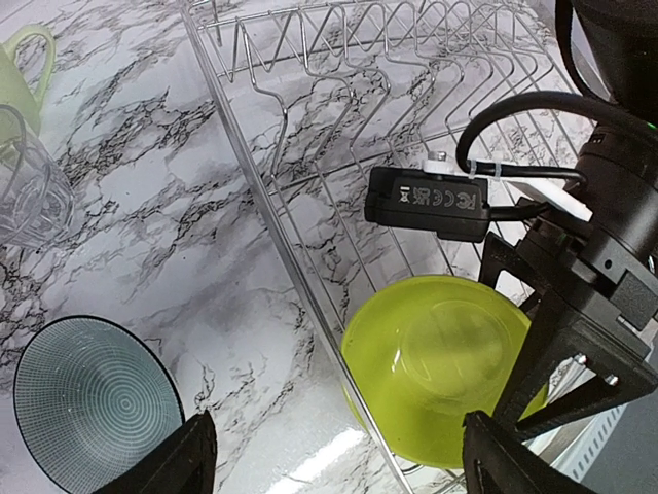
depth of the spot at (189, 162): 24.0 centimetres
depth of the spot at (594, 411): 10.6 centimetres
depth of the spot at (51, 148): 21.5 centimetres
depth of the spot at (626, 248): 10.1 centimetres
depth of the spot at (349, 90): 28.3 centimetres
